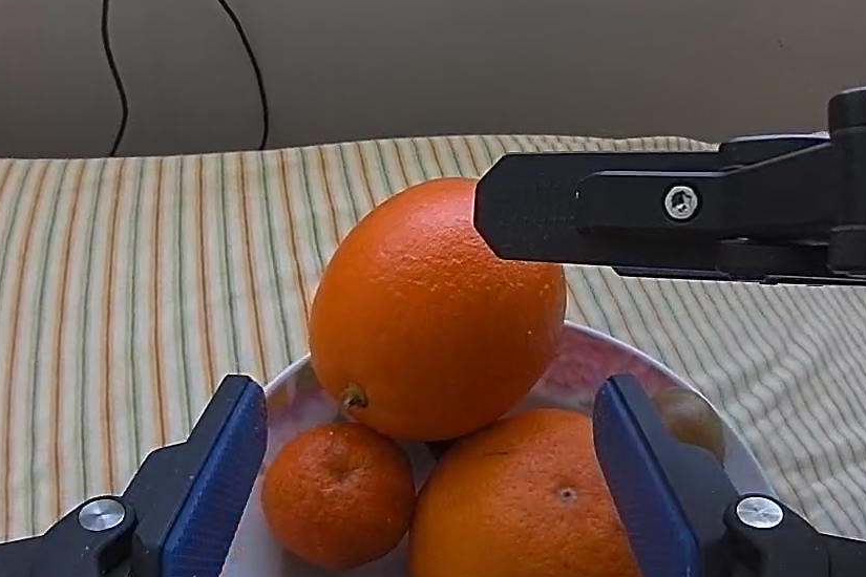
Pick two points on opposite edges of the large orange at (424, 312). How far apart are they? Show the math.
Physical size ≈ 5.9 cm
Edge pixels: (347, 235), (515, 402)
Apparent size = sqrt((515 - 347)^2 + (402 - 235)^2) = 237 px
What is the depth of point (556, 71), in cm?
51.6
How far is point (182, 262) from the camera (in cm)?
24.3
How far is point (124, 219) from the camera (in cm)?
25.1
